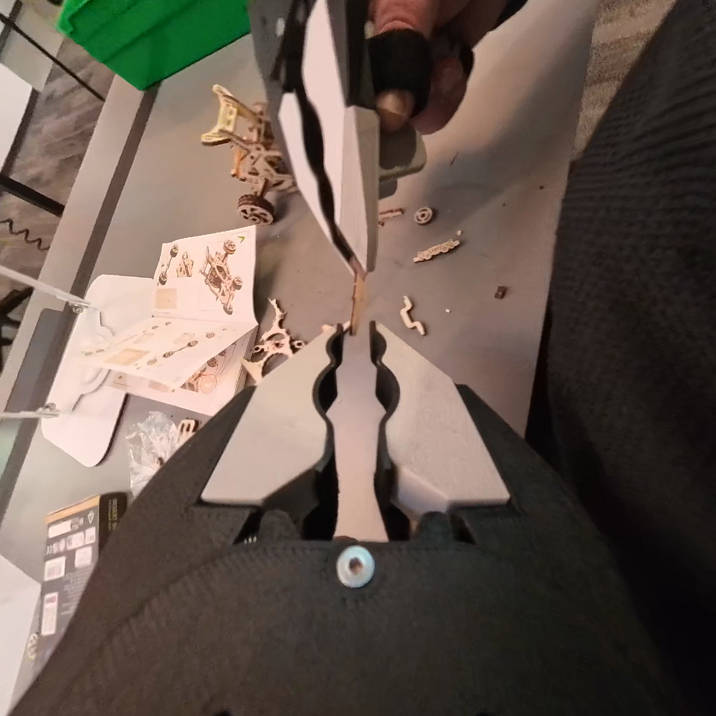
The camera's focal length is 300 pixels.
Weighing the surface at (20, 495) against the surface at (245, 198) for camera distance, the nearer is the surface at (245, 198).
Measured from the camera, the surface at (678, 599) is 10 cm away.
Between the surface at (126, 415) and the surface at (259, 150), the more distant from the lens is the surface at (126, 415).
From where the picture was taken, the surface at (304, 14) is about 13 cm away.
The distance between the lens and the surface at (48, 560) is 29 cm.
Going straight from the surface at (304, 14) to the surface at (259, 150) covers 13 cm.
